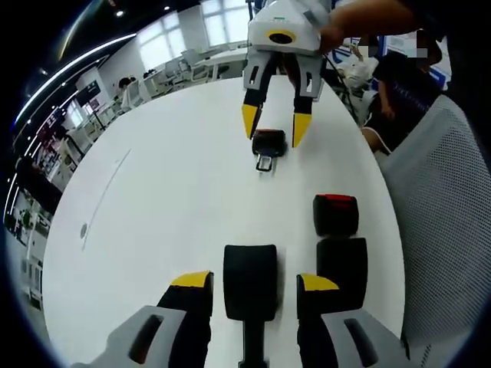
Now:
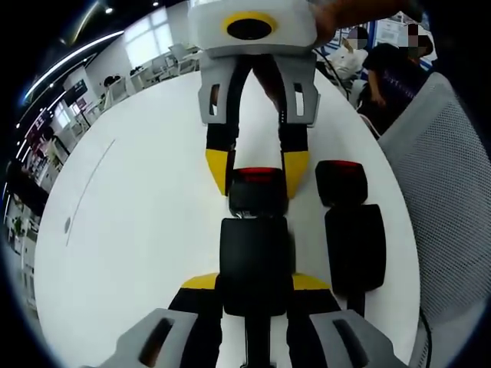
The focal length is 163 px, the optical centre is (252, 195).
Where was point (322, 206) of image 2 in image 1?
[316, 235]
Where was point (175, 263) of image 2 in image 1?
hidden
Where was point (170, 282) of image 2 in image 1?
hidden
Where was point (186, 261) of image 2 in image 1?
hidden
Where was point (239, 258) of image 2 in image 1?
[242, 279]
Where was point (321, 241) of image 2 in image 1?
[313, 265]
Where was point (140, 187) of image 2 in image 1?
[158, 206]
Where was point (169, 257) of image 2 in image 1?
[184, 271]
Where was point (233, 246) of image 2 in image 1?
[238, 269]
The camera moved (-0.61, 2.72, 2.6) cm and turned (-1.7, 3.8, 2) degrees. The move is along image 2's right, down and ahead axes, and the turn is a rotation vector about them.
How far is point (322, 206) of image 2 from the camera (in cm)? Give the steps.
Same point in image 1: (316, 235)
Lens distortion: too large to triangulate
Depth: about 15.7 cm
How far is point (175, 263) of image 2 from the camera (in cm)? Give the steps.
Same point in image 1: hidden, so can't triangulate
Depth: about 13.7 cm
